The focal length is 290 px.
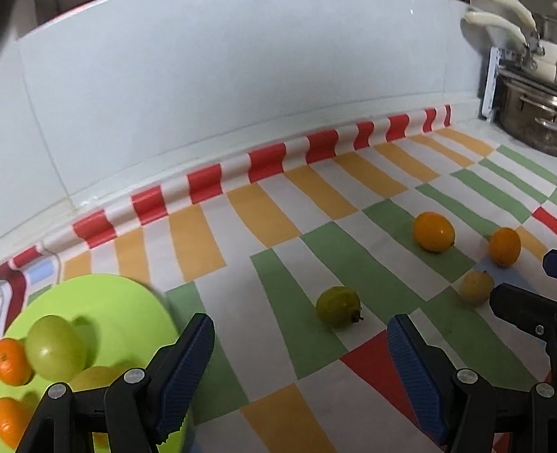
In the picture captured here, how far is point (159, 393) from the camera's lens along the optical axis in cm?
6.7

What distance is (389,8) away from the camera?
29.8 centimetres

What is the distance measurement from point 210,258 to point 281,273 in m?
0.066

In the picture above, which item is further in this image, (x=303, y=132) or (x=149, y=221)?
(x=303, y=132)

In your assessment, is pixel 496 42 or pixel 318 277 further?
pixel 496 42

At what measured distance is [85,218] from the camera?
0.862ft

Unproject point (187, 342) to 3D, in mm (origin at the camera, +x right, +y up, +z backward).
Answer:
(-32, -39, -92)

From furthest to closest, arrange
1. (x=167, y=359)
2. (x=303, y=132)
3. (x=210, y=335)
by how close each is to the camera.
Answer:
(x=303, y=132), (x=210, y=335), (x=167, y=359)

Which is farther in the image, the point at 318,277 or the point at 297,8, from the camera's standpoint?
the point at 297,8

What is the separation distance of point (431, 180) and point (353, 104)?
149 millimetres

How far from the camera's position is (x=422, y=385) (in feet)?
0.231

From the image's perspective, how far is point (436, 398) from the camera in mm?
60

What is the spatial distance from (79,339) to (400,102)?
486 mm

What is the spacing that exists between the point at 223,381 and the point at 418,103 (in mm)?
467

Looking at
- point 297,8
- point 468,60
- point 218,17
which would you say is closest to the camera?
point 218,17

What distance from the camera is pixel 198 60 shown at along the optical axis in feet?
0.842

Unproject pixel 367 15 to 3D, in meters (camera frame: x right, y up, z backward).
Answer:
(0.109, 0.277, -0.295)

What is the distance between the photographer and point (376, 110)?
1.252 ft

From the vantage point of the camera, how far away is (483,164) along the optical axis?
0.334 metres

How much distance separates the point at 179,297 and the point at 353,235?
158 millimetres

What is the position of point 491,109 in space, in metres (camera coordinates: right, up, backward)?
(0.437, 0.254, -0.457)

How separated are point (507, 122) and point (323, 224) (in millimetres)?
482

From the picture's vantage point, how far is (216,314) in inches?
8.09
